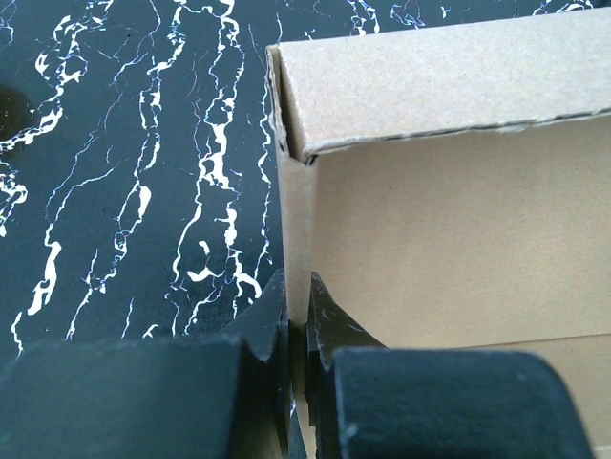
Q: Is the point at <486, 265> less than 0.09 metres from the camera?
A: No.
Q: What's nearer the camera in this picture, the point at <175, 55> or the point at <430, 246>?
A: The point at <430, 246>.
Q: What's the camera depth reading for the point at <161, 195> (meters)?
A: 0.279 metres.
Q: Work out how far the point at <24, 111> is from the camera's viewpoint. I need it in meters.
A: 0.320 metres.
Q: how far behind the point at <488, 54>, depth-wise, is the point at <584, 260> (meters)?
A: 0.083 metres.
